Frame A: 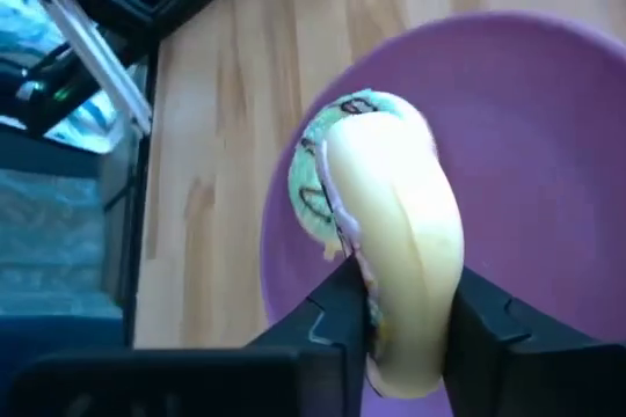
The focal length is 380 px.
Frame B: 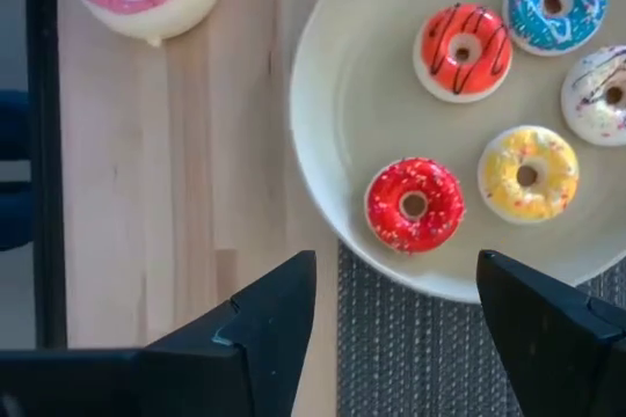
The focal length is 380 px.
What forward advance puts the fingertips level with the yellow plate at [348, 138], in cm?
11.1 cm
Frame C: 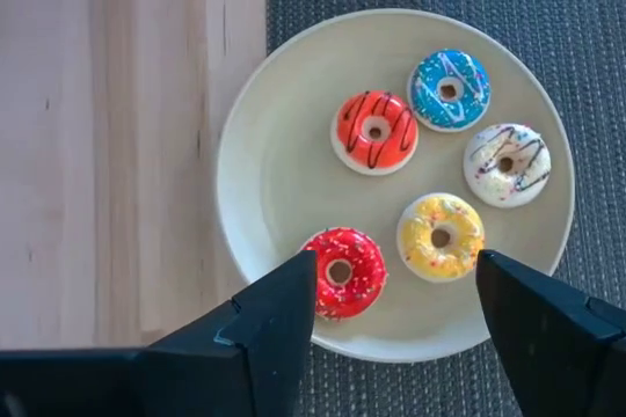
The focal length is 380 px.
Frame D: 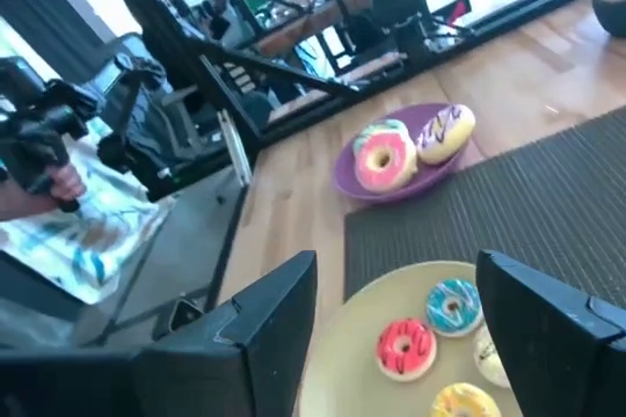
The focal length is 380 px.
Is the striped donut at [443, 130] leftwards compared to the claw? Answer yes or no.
No
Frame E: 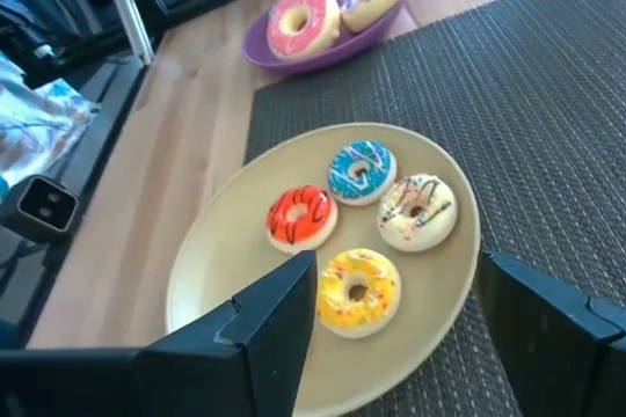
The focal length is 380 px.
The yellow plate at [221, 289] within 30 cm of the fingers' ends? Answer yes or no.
Yes
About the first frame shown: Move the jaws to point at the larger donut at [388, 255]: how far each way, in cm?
Left: 0.6 cm; up: 1.9 cm
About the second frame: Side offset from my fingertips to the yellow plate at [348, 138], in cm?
Left: 2.1 cm
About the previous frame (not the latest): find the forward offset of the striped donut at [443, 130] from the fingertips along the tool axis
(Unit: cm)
34.7 cm
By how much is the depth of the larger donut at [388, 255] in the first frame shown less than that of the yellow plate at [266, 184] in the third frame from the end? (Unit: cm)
14.0 cm
